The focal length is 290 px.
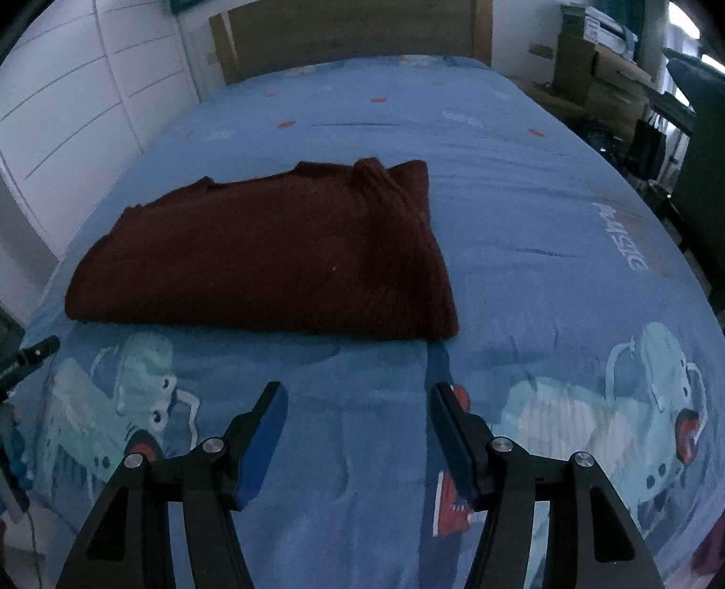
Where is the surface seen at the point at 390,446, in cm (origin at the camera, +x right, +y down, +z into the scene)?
(1.9, 10.4, 18.1)

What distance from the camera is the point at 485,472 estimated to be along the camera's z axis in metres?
0.062

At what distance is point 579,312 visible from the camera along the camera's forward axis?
0.732ft

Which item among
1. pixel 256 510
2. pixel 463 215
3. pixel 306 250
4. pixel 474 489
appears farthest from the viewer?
pixel 463 215

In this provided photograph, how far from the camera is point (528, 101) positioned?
692 mm

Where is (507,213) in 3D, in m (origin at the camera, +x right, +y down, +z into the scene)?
(0.175, -0.101, 0.314)

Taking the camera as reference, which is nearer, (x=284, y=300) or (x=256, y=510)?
(x=256, y=510)

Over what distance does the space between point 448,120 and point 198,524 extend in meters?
0.661

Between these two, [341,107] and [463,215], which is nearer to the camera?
[463,215]

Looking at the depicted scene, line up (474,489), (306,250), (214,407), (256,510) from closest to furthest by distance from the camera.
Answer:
(474,489) < (256,510) < (214,407) < (306,250)

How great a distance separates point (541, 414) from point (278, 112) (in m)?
0.799

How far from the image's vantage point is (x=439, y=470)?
168 millimetres

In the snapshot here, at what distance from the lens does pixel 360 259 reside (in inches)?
9.52

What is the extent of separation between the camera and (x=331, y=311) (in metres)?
0.230

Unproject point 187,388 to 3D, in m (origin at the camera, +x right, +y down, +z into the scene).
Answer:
(-0.157, 0.082, 0.217)

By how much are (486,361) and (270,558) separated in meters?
0.222

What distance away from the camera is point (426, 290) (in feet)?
0.739

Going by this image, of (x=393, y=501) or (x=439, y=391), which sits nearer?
(x=439, y=391)

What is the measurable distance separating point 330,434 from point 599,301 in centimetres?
28.7

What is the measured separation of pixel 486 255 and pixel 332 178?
7.84 inches

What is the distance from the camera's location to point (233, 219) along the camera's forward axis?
305 millimetres

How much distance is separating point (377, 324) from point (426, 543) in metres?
0.168

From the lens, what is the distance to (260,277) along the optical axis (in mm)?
249
